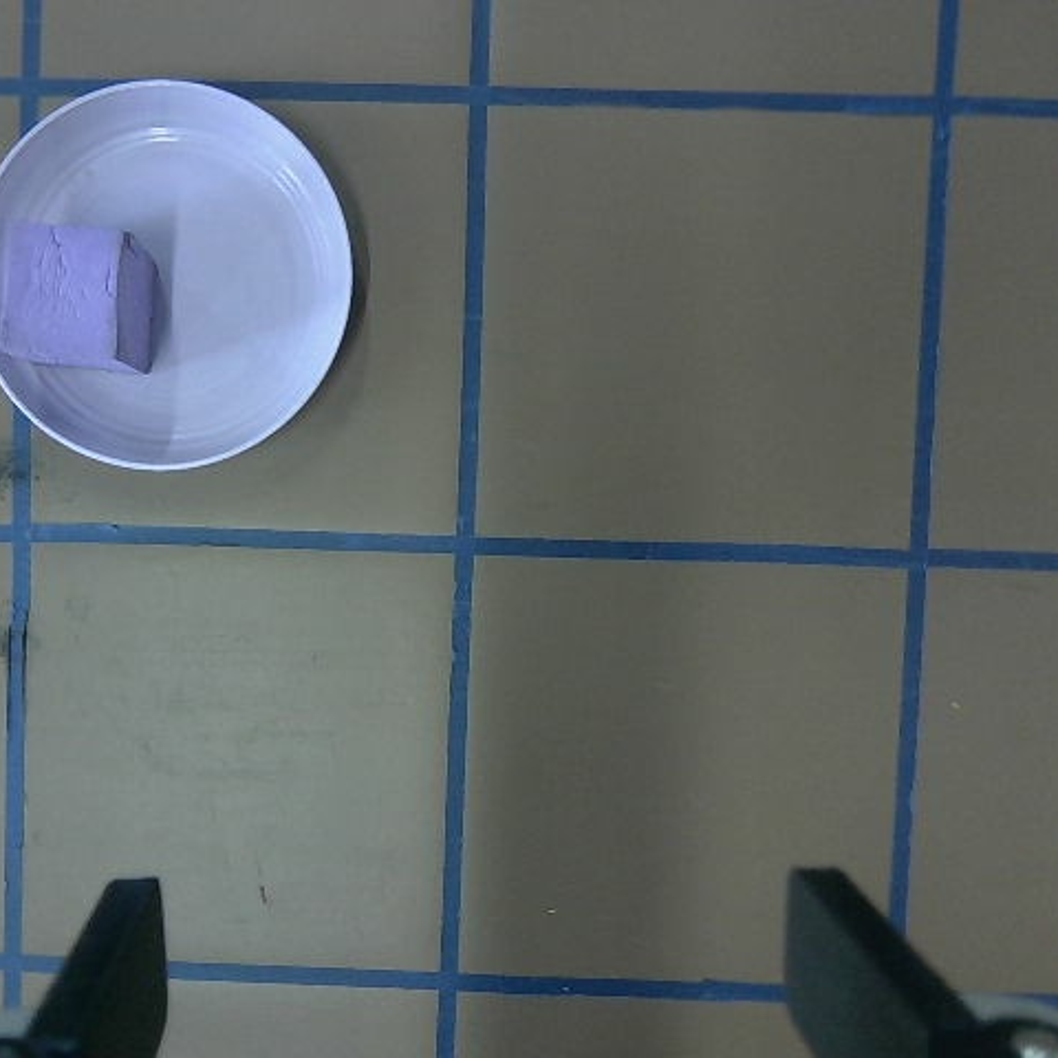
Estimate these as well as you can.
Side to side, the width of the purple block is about 7cm.
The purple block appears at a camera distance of 49cm.
